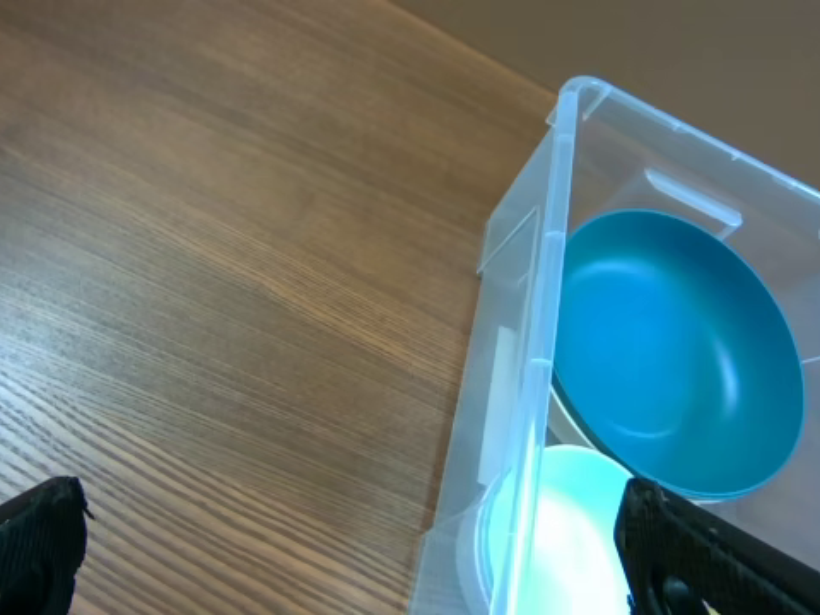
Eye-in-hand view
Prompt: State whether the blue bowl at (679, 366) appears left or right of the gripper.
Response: right

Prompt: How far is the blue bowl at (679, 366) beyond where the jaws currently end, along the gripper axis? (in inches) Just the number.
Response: 11.5

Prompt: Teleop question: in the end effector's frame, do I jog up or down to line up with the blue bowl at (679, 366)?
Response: down

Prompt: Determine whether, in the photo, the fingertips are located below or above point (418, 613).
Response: above

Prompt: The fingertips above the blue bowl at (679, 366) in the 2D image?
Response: no

